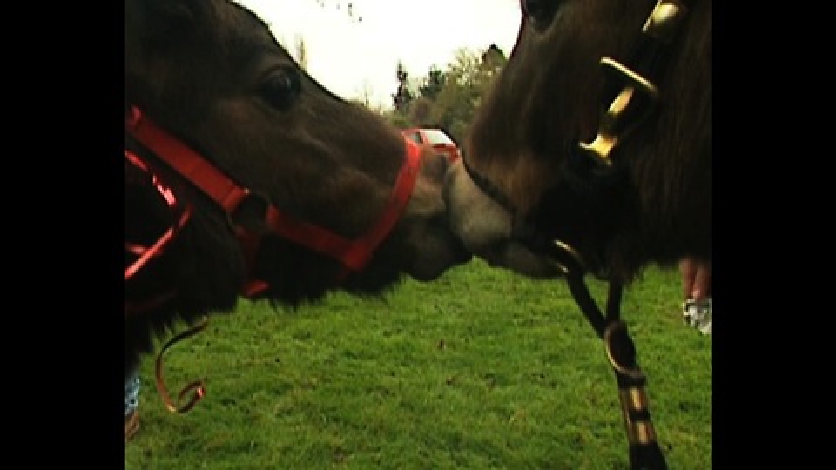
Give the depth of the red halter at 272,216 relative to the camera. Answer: Around 135.9 centimetres.
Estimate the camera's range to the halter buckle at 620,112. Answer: I'd say 121.0 centimetres.
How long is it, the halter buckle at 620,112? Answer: Roughly 8.3 centimetres at its longest.
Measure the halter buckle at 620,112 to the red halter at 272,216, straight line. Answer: Estimated: 35.6 centimetres.
